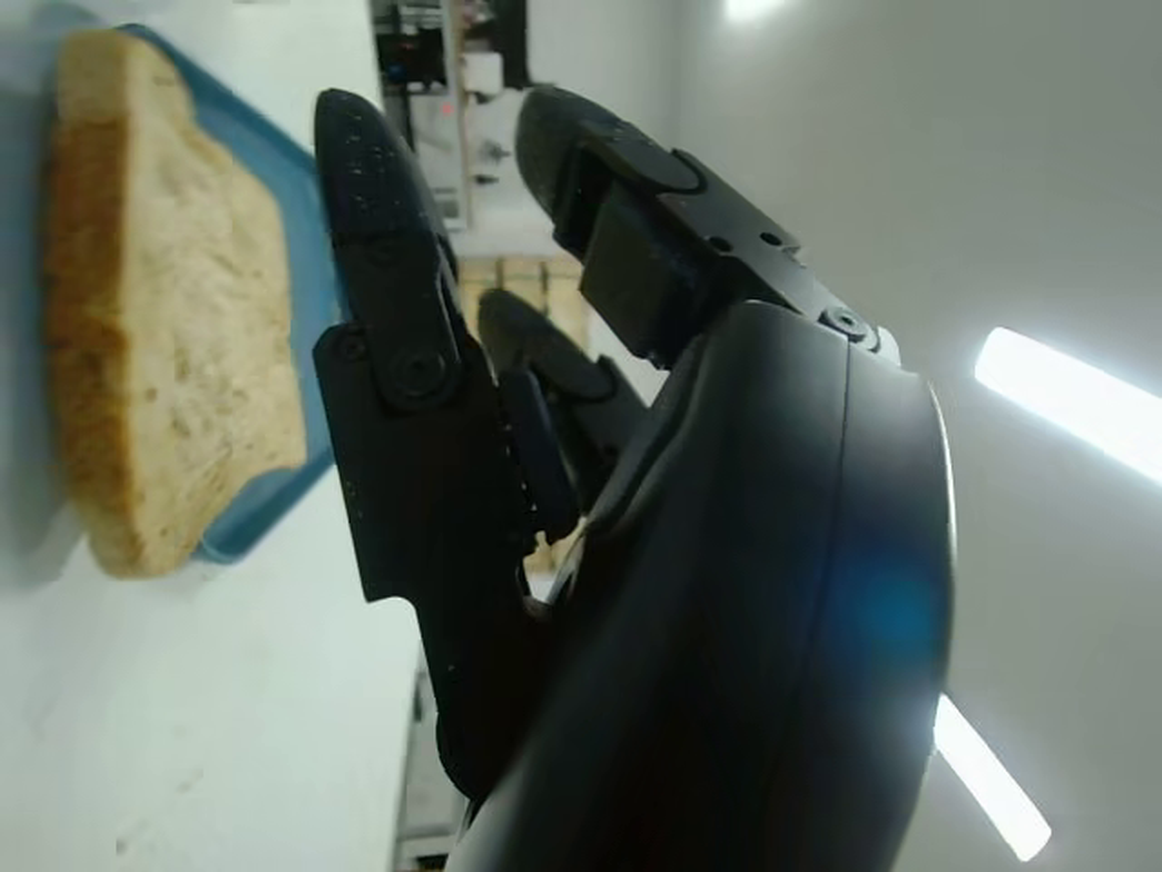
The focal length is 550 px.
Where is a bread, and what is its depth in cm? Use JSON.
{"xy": [167, 309], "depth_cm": 14.2}
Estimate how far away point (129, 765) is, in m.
0.153
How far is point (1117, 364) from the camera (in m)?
1.904
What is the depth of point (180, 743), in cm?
17.7
